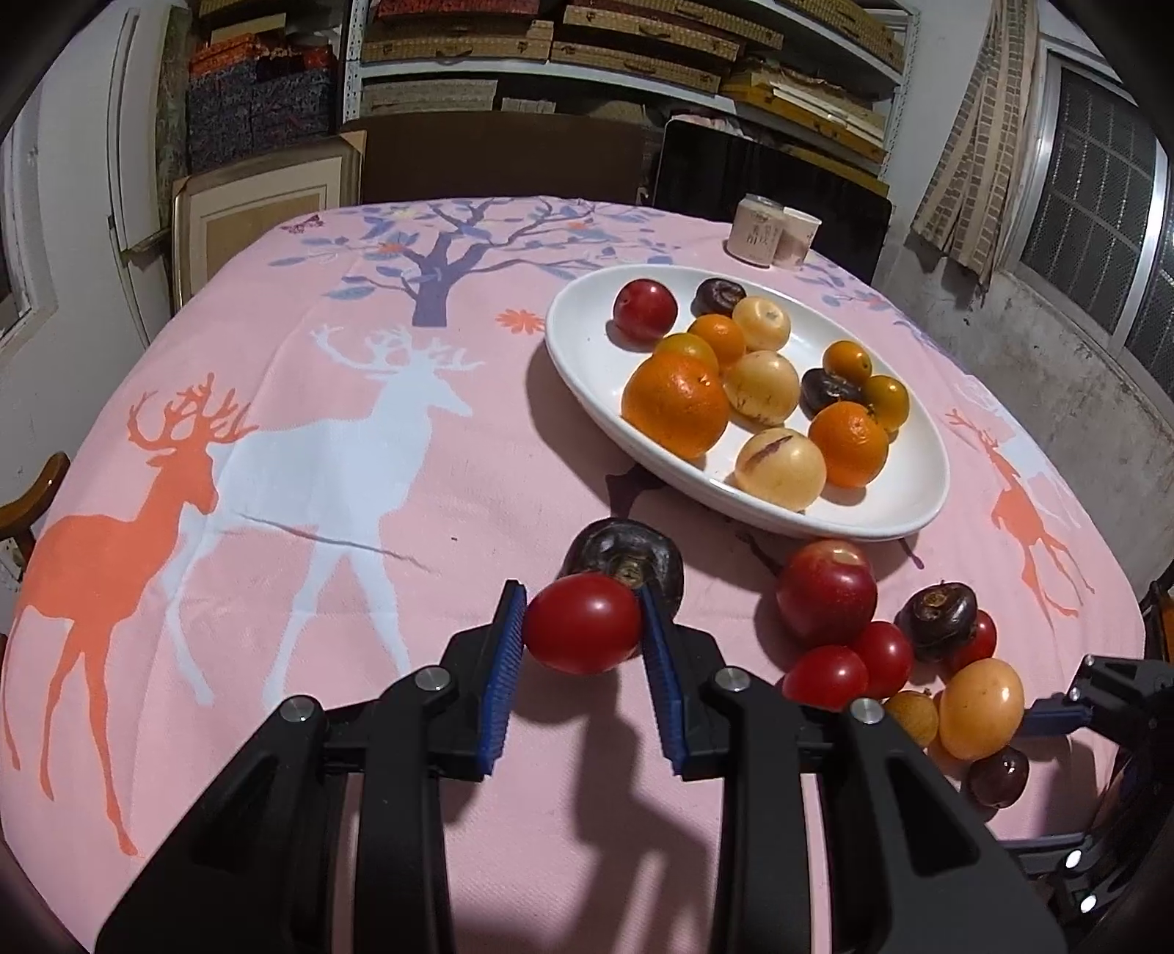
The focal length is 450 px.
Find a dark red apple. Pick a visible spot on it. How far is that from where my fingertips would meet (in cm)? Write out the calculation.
Where the fingertips would meet: pixel (579, 601), depth ≈ 13.1 cm
Dark red apple: pixel (646, 306), depth ≈ 24.9 cm
Forward = object depth - fingertip depth = 24.9 - 13.1 = 11.8 cm
Right of the fingertips ≈ 3.9 cm
Down from the fingertips ≈ -13.9 cm
Straight-line distance = √(forward² + right² + down²) = √(11.8² + 3.9² + (-13.9)²) = 18.6 cm
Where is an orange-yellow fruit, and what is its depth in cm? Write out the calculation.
Pixel: (674, 398)
Edge pixels: (635, 372), (722, 432)
Size in pixels = √((722 - 635)² + (432 - 372)²) = 106 px
True size ≈ 4.4 cm
Depth = focal length × true size / size in pixels = 450 × 4.4 / 106 = 18.7 cm
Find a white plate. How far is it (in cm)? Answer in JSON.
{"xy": [907, 494], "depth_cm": 20.4}
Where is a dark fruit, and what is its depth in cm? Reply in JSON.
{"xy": [939, 617], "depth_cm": 13.7}
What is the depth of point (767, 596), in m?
0.17
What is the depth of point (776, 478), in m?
0.17
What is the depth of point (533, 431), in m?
0.21
